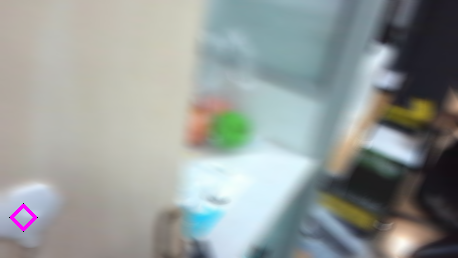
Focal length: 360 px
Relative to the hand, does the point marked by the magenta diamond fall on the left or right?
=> For the point marked by the magenta diamond, it's left.
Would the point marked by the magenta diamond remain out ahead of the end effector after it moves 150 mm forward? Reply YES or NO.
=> NO.
